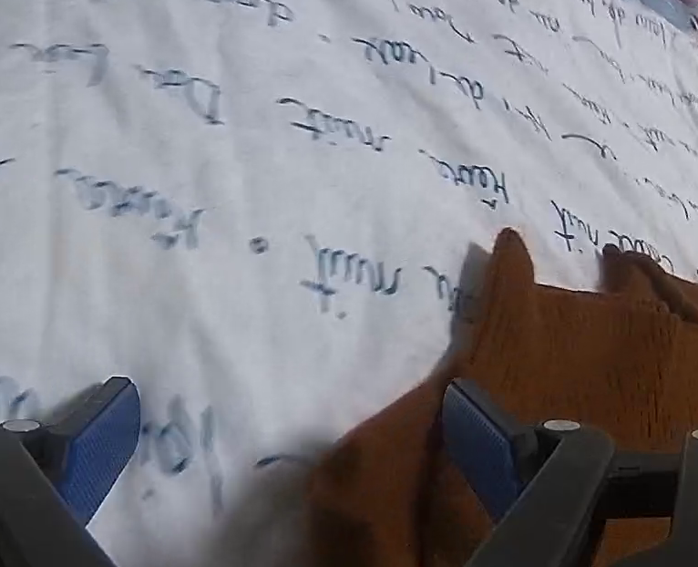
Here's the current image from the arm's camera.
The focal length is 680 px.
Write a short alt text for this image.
Gripper jaws over brown fabric on a white cloth printed or written with cursive words.
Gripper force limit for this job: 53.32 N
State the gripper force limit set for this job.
The gripper force limit is 53.32 N.
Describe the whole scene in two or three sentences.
A white, slightly wrinkled cloth with dark blue-grey cursive lettering, seen upside down, fills most of the view. A brown piece of fabric lies on it at the right. Two dark gripper jaws with blue inner pads reach in from the bottom corners.
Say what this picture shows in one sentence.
A brown piece of fabric lies on a white cloth covered in dark handwriting-style lettering, with two blue-padded gripper jaws in the foreground.
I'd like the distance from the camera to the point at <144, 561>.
roughly 13.4 centimetres
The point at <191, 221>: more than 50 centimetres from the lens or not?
no
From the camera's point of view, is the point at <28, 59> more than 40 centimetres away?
no
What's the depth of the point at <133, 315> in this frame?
roughly 16.4 centimetres
